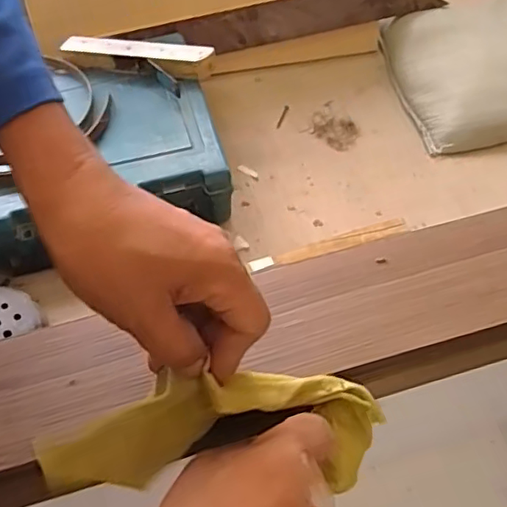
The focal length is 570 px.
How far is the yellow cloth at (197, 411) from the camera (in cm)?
34.0
